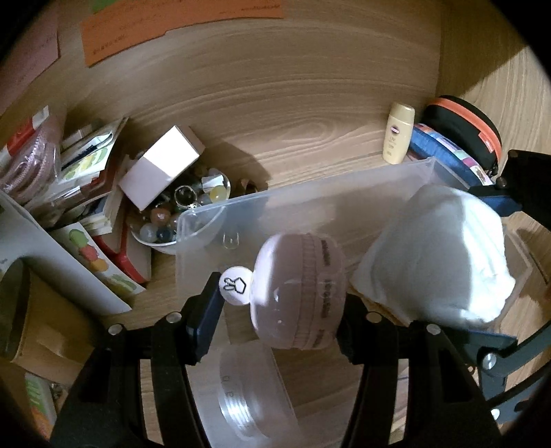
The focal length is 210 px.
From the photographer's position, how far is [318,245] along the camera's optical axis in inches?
3.28

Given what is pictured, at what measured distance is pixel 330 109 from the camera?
24.2cm

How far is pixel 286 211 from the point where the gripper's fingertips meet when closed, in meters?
0.057

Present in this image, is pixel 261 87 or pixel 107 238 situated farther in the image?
pixel 261 87

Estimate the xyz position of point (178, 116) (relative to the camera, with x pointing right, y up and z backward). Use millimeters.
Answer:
(-100, 110, -184)

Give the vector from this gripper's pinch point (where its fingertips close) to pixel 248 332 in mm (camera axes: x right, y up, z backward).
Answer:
(-21, -52, -21)

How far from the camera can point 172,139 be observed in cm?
13.9

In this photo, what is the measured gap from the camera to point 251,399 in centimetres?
7.1

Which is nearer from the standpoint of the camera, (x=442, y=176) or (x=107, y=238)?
(x=107, y=238)

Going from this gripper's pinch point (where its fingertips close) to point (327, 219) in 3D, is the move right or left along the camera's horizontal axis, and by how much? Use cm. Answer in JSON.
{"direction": "right", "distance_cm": 4.8}

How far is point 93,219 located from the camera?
11.2 centimetres

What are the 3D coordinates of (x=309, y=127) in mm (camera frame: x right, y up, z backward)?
(45, 123, -251)

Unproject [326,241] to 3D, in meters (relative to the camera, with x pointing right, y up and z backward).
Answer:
(0.021, -0.008, -0.086)

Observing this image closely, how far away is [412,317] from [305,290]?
0.067 meters

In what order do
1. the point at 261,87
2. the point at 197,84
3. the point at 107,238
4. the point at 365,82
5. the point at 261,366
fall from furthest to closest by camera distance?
the point at 365,82 → the point at 261,87 → the point at 197,84 → the point at 107,238 → the point at 261,366

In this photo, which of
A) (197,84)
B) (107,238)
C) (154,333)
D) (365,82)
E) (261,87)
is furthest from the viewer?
(365,82)

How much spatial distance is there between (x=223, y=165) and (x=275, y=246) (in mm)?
187

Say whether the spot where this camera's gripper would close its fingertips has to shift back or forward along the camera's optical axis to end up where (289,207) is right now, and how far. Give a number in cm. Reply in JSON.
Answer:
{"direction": "forward", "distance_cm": 3.3}

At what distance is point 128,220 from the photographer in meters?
0.161

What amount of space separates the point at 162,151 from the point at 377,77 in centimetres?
29.0

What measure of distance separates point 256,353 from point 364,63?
32.5 centimetres

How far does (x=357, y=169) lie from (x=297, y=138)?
0.111 meters

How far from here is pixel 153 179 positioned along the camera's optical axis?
0.148 meters

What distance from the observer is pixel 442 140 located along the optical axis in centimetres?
22.5

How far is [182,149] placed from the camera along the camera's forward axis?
0.145m

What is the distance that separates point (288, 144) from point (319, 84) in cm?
8.8

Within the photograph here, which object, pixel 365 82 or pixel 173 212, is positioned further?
pixel 365 82
